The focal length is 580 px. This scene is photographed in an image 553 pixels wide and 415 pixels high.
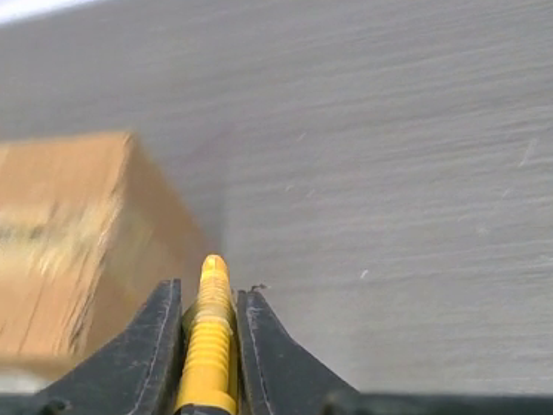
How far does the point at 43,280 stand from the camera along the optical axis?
31.7cm

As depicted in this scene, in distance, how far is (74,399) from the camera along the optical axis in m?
0.075

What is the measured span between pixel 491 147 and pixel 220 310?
420mm

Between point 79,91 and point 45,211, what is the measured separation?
35.5 cm

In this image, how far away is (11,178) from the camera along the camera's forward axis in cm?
36.8

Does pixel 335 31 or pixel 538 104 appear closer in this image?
pixel 538 104

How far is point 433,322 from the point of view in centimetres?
43.5

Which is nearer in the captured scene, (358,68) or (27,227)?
(27,227)

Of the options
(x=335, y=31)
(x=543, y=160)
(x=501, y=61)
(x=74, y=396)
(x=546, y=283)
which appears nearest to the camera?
(x=74, y=396)

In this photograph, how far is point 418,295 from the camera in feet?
1.469

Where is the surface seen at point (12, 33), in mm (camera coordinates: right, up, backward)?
(-352, 233, -753)

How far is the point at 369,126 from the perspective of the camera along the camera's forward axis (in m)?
0.538

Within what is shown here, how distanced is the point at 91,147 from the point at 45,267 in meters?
0.085

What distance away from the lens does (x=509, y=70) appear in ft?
1.755

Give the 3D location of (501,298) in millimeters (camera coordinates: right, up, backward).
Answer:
(162, -66, -433)

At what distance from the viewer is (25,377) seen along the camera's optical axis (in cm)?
32.2

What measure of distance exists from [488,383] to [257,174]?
261 mm

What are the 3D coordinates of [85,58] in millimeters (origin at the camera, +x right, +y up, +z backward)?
(-230, 179, -687)

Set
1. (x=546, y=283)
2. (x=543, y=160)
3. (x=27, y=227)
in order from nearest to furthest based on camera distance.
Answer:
(x=27, y=227) → (x=546, y=283) → (x=543, y=160)

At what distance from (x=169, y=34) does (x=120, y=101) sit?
0.335ft

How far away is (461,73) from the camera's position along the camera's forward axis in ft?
1.788

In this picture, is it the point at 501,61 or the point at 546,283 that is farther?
the point at 501,61

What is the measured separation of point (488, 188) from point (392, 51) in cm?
17.7
